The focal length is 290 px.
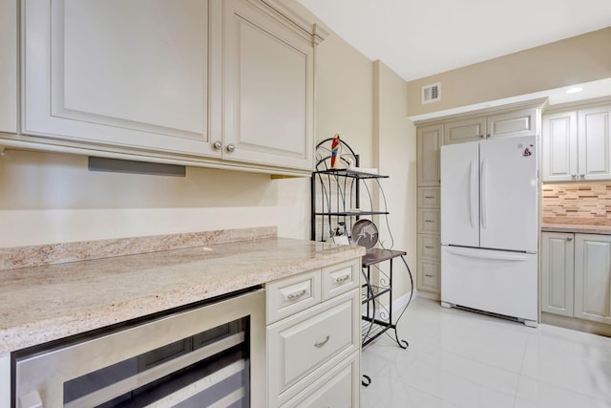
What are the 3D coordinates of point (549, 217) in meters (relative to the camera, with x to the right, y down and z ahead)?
(2.69, 0.15, 3.22)

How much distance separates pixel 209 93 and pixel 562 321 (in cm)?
355

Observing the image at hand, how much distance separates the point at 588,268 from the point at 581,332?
1.90 ft

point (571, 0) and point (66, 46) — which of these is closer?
point (66, 46)

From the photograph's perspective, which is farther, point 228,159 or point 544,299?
point 544,299

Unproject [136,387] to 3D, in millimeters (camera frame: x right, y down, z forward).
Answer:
(-432, 470, 747)

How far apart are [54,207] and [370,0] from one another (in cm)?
224

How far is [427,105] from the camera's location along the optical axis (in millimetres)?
3268

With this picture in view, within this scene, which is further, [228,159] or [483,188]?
[483,188]

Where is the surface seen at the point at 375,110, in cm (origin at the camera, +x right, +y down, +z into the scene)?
(69, -92, 288)

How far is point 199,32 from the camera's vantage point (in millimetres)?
1182

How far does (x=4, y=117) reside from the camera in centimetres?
78

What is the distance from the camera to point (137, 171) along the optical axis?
1279mm

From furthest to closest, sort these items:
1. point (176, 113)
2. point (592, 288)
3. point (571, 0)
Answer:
point (592, 288), point (571, 0), point (176, 113)

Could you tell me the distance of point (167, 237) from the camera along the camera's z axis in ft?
4.49

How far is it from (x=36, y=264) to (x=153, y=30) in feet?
3.07

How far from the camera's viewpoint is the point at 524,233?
8.92 feet

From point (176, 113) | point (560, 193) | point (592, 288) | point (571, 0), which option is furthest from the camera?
point (560, 193)

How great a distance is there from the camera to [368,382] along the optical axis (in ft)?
6.28

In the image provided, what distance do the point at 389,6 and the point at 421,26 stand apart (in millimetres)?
401

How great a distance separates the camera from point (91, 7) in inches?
36.4

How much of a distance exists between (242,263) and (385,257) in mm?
1361

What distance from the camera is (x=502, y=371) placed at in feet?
6.70
